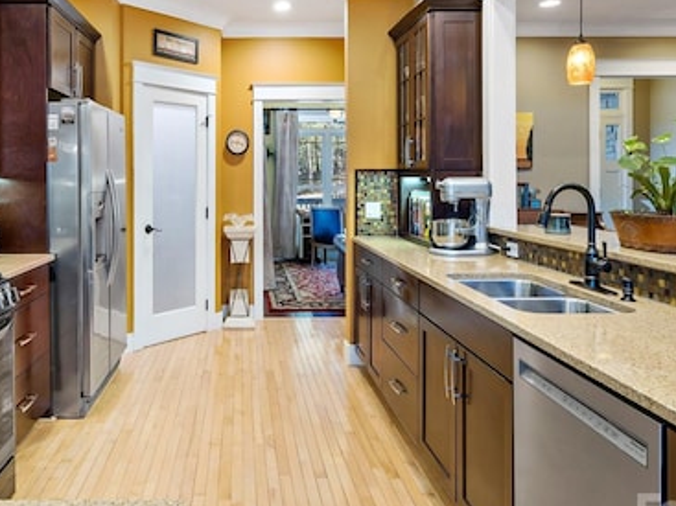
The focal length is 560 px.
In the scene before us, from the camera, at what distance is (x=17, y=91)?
9.59ft

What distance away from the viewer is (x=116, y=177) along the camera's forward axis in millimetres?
3490

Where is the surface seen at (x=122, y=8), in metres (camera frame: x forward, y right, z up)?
(4.03, -1.68, 1.93)

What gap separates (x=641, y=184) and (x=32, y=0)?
3.20 metres

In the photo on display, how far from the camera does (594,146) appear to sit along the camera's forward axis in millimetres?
6069

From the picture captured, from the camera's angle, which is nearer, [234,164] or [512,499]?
[512,499]

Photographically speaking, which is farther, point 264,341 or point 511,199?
point 264,341

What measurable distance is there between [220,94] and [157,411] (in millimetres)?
3058

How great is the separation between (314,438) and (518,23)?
4.50 m

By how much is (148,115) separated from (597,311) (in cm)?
346

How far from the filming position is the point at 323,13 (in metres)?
4.95

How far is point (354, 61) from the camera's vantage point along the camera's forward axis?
4245mm

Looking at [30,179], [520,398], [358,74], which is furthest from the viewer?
[358,74]

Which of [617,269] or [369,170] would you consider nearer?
[617,269]

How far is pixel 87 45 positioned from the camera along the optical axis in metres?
3.69

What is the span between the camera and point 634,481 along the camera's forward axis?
1.38 metres

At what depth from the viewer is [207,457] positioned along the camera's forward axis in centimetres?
279

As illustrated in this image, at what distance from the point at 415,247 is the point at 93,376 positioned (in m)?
2.16

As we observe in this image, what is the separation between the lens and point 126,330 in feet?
13.0

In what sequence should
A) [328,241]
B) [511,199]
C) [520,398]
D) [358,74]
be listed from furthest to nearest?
1. [328,241]
2. [358,74]
3. [511,199]
4. [520,398]

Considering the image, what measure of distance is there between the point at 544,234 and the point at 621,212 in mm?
571

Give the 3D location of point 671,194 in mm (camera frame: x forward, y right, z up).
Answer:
(2379, 1238, 239)

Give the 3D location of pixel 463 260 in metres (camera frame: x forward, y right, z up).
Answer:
(3.21, 0.65, -0.03)
